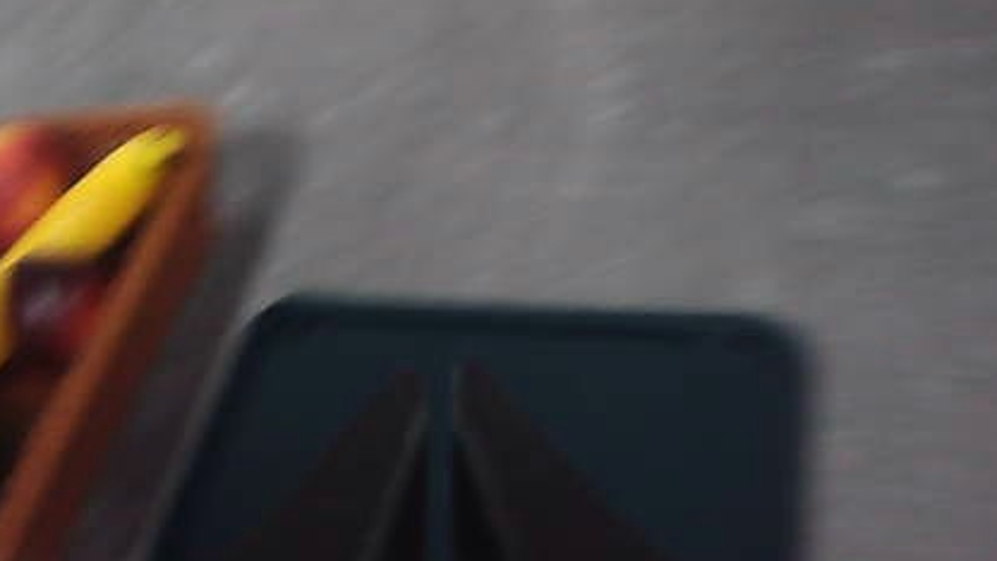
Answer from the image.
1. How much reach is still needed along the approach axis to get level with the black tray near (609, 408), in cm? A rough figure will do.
27
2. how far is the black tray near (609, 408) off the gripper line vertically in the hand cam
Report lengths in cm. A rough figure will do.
20 down
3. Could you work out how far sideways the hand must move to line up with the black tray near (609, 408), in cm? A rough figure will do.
7 right
